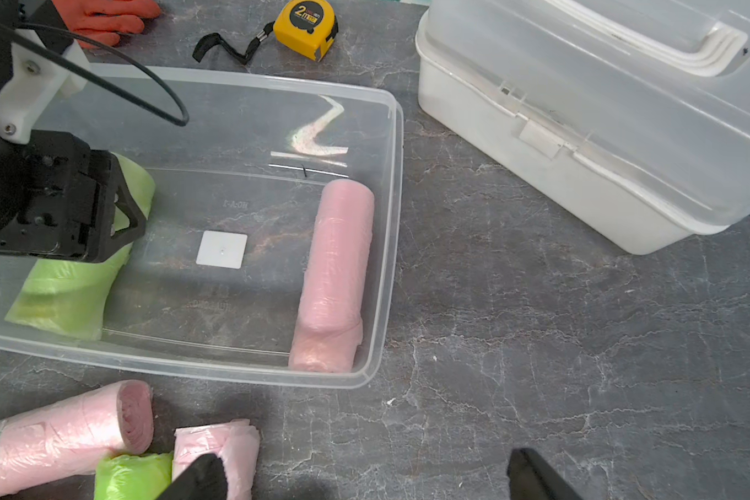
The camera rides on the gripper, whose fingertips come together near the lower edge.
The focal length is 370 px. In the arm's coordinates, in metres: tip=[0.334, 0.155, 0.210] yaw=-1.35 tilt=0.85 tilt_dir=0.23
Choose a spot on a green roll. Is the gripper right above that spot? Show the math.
Green roll: pixel (71, 294)
Spot straight below the gripper: (368, 450)
Gap right in the image: about -0.225 m
Gap up in the image: about 0.100 m
Image right, in the arm's axes = (cos(yaw), sin(yaw)) = (cos(-1.35), sin(-1.35)) = (0.219, -0.976)
Image up, in the arm's axes = (-sin(yaw), cos(yaw)) = (0.976, 0.219)
Move = gap right * image right + gap up * image up = -0.225 * (0.219, -0.976) + 0.100 * (0.976, 0.219) = (0.048, 0.241) m
Target = tip + move = (0.334, 0.155) + (0.048, 0.241) = (0.382, 0.396) m
Distance to move = sqrt(0.048^2 + 0.241^2) = 0.246 m
Lined up (within 0.02 m)? 0.246 >= 0.02, so no
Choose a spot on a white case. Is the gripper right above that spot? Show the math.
White case: pixel (614, 123)
Spot straight below the gripper: (368, 450)
Gap right in the image: about 0.169 m
Gap up in the image: about 0.195 m
Image right, in the arm's axes = (cos(yaw), sin(yaw)) = (cos(-1.35), sin(-1.35)) = (0.219, -0.976)
Image up, in the arm's axes = (-sin(yaw), cos(yaw)) = (0.976, 0.219)
Move = gap right * image right + gap up * image up = 0.169 * (0.219, -0.976) + 0.195 * (0.976, 0.219) = (0.227, -0.122) m
Target = tip + move = (0.334, 0.155) + (0.227, -0.122) = (0.561, 0.033) m
Distance to move = sqrt(0.227^2 + (-0.122)^2) = 0.258 m
Lined up (within 0.02 m)? 0.258 >= 0.02, so no
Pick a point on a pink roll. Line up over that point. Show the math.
Pink roll: pixel (333, 272)
Spot straight below the gripper: (368, 450)
Gap right in the image: about -0.026 m
Gap up in the image: about 0.116 m
Image right, in the arm's axes = (cos(yaw), sin(yaw)) = (cos(-1.35), sin(-1.35)) = (0.219, -0.976)
Image up, in the arm's axes = (-sin(yaw), cos(yaw)) = (0.976, 0.219)
Move = gap right * image right + gap up * image up = -0.026 * (0.219, -0.976) + 0.116 * (0.976, 0.219) = (0.108, 0.051) m
Target = tip + move = (0.334, 0.155) + (0.108, 0.051) = (0.442, 0.206) m
Distance to move = sqrt(0.108^2 + 0.051^2) = 0.119 m
Lined up to begin with (within 0.02 m)? 0.119 >= 0.02, so no
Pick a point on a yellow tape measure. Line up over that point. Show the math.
Yellow tape measure: pixel (306, 27)
Spot straight below the gripper: (368, 450)
Gap right in the image: about -0.066 m
Gap up in the image: about 0.373 m
Image right, in the arm's axes = (cos(yaw), sin(yaw)) = (cos(-1.35), sin(-1.35)) = (0.219, -0.976)
Image up, in the arm's axes = (-sin(yaw), cos(yaw)) = (0.976, 0.219)
Move = gap right * image right + gap up * image up = -0.066 * (0.219, -0.976) + 0.373 * (0.976, 0.219) = (0.350, 0.146) m
Target = tip + move = (0.334, 0.155) + (0.350, 0.146) = (0.684, 0.301) m
Distance to move = sqrt(0.350^2 + 0.146^2) = 0.379 m
Lined up to begin with (within 0.02 m)? 0.379 >= 0.02, so no
